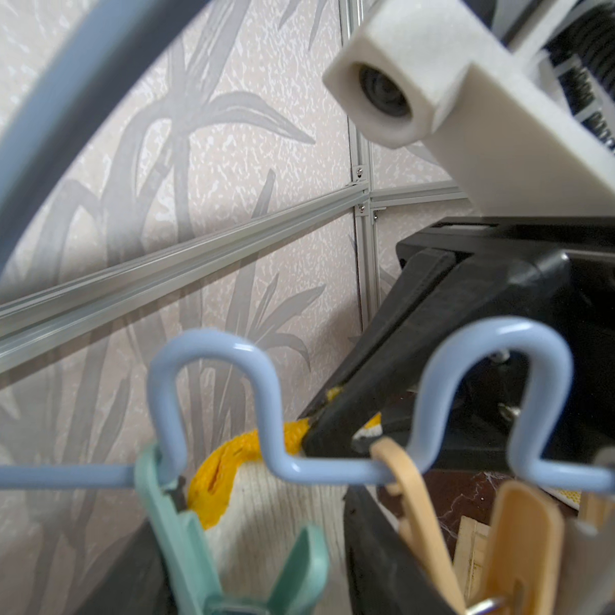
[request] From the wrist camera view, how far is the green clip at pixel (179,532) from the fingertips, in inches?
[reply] 1.2
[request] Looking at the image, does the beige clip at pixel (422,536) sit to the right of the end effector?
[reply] yes
